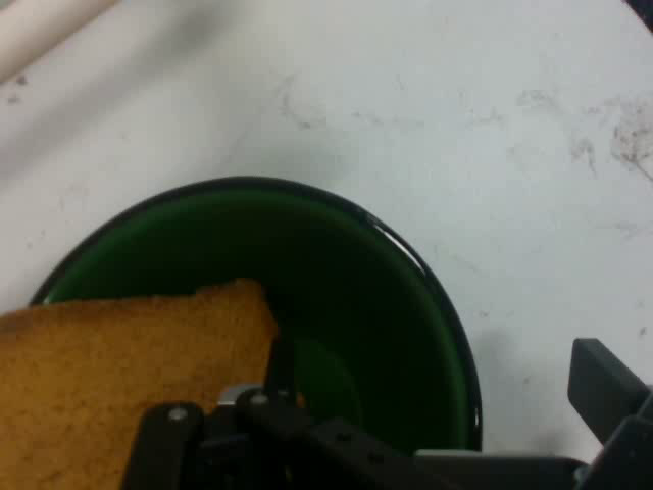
camera depth of the surface at [307, 229] (cm) = 23.3
depth offset the tabletop at [459, 113] relative to the slice at [112, 368] (cm) = 9.2
sensor-to-bowl at [408, 307] distance (cm) = 23.1
farther one between the surface at [428, 31] and the surface at [443, 355] = surface at [428, 31]
depth reading for the surface at [546, 323] (cm) = 27.1
lens-to-surface at [341, 56] distance (cm) = 29.2
depth to the surface at [472, 146] (cm) = 28.5
